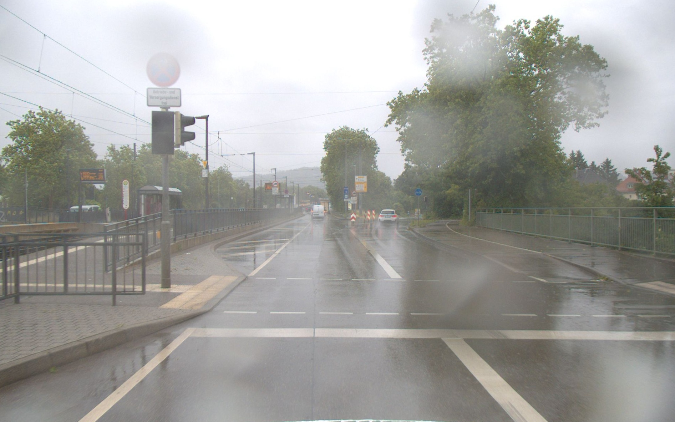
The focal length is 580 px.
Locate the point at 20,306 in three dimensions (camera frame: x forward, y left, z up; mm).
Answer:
(8150, 4459, -1287)

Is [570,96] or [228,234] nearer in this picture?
[228,234]

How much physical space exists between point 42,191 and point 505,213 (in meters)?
54.9

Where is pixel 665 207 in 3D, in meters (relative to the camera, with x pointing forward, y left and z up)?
(15.56, -8.90, 0.09)

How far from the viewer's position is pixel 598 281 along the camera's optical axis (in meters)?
12.8

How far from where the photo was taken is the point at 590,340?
6806mm

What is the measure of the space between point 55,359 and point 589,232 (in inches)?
759

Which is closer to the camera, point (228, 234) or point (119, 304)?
point (119, 304)

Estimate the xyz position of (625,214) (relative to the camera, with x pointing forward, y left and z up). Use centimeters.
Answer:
(1850, -927, -12)

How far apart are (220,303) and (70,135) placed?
205ft

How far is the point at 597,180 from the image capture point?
114ft

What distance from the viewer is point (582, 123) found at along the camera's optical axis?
3817 cm

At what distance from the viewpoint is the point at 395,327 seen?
7.52 m

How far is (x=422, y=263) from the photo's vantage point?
4717cm

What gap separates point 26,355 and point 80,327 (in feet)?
4.47

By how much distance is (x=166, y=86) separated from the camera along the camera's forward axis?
1032 cm

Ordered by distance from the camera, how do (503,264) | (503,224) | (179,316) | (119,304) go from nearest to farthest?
(179,316) < (119,304) < (503,264) < (503,224)

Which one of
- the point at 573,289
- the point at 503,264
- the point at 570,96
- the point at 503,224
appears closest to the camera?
the point at 573,289

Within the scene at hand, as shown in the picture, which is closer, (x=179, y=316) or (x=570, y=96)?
(x=179, y=316)

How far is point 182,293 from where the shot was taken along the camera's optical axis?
32.1 feet

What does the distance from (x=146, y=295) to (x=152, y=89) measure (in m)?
3.44

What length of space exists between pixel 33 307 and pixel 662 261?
48.3 ft

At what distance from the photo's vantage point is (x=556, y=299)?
997 cm
